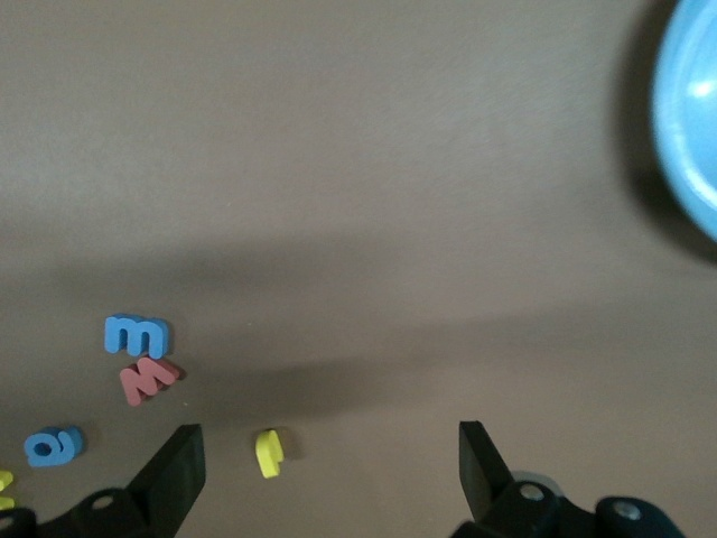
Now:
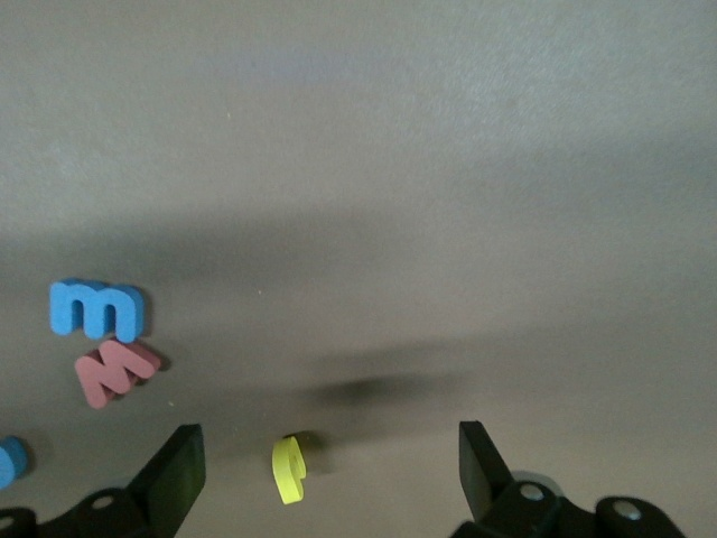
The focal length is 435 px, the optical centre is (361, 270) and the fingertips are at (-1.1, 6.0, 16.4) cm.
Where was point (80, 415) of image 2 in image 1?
[121, 411]
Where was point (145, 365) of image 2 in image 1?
[168, 375]
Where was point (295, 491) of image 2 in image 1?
[273, 469]
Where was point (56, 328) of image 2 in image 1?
[108, 348]
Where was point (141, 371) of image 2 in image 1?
[165, 379]
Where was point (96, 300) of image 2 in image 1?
[136, 329]
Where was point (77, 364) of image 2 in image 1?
[121, 374]
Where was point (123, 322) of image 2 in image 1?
[154, 344]
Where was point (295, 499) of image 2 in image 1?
[273, 474]
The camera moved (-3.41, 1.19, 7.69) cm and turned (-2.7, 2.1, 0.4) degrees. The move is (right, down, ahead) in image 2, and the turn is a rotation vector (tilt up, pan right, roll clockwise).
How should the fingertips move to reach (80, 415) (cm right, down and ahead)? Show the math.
Same point in image 1: (121, 411)
Lens distortion: small
Corrected for the turn = (121, 411) rotated by (2.7, -2.1, -0.4) degrees = (104, 393)
Parallax in x = 104 - 80 = 24 px
Pixels from centre = 104 - 361 = -257 px
Depth = (focal length * move right - pixels from centre * move ahead) / parallax = (435 * (-3.41) - (-257) * 7.69) / 24 = (-1483.35 - (-1976.33)) / 24 = 492.98 / 24 = 20.5 cm
Right of the camera: about -13.4 cm
Down from the camera: about 6.9 cm
From the fingertips = (right, down, depth) - fingertips = (-13.4, 6.9, 20.5) - (-1.1, 6.0, 16.4) = (-12.3, 0.9, 4.1) cm
Would the fingertips close on that exact spot? no
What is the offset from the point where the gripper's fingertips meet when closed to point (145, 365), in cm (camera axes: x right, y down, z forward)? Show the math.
Same point in image 1: (168, 375)
Lens distortion: small
Corrected for the turn = (168, 375) rotated by (2.7, -2.1, -0.4) degrees = (151, 357)
Parallax in y = 357 - 365 = -8 px, too small to triangulate
Estimated depth: about 19.1 cm
Right of the camera = (x - centre x) * depth / focal length = (145 - 361) * 19.1 / 435 = -9.5 cm
Down from the camera = (y - centre y) * depth / focal length = (365 - 270) * 19.1 / 435 = 4.2 cm
From the fingertips = (right, down, depth) - fingertips = (-9.5, 4.2, 19.1) - (-1.1, 6.0, 16.4) = (-8.4, -1.8, 2.7) cm
Would the fingertips close on that exact spot? no
